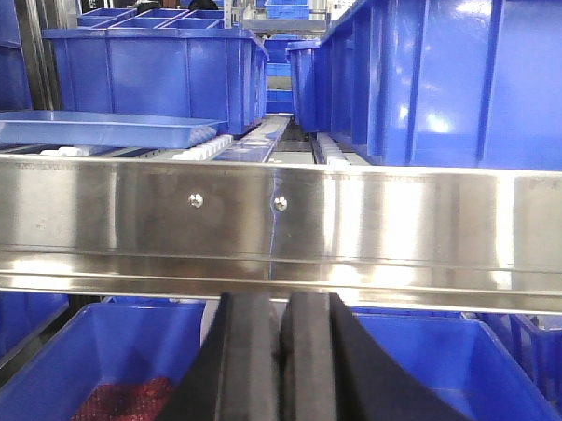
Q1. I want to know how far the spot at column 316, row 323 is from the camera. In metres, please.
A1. about 0.099 m

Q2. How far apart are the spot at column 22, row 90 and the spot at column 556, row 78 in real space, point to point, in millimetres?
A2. about 947 mm

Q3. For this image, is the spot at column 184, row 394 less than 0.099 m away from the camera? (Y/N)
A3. Y

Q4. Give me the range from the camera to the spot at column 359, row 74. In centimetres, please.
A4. about 46.6 cm

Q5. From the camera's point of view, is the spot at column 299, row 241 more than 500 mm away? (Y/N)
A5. N

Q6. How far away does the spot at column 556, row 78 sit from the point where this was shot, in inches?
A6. about 15.3 in

